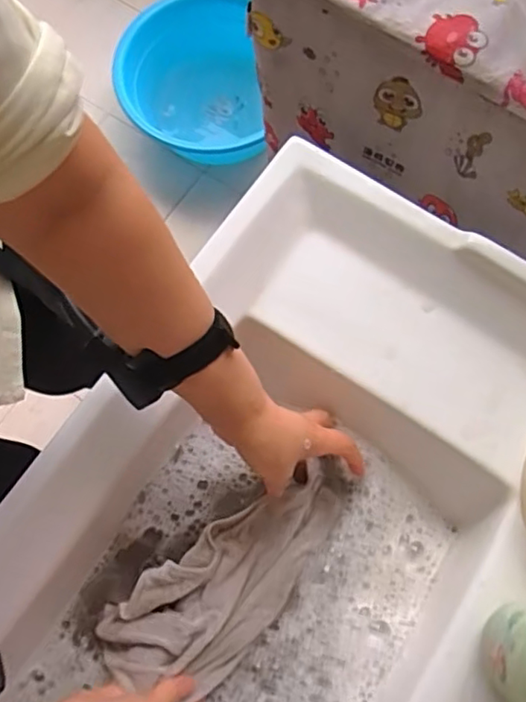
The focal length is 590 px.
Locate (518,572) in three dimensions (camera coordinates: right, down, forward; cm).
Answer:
(21.0, 17.8, 48.8)

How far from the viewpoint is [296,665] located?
1.754ft

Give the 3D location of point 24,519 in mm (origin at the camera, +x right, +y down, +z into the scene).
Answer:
(-211, 148, 556)

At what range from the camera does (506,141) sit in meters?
0.529

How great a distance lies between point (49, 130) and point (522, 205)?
46.2 cm

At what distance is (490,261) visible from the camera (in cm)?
51.0

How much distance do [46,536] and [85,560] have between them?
0.134 feet

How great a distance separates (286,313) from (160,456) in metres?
0.179

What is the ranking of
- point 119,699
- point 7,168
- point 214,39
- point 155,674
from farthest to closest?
point 214,39
point 155,674
point 119,699
point 7,168

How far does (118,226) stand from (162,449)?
0.926 feet

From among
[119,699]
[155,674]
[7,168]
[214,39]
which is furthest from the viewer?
[214,39]

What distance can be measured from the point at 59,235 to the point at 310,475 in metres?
0.332

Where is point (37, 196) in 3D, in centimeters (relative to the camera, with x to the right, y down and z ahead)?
(-11.8, -8.3, 31.4)

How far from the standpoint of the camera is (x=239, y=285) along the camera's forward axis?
0.551 metres

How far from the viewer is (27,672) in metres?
0.559

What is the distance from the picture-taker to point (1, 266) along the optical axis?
1.610ft

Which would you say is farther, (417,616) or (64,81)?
(417,616)

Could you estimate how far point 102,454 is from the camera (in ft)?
1.783

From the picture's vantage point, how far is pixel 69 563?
0.561m

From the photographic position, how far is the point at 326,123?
0.665 meters

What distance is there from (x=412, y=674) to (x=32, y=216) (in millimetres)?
476

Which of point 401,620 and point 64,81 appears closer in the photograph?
point 64,81

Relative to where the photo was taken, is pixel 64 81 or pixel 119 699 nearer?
pixel 64 81
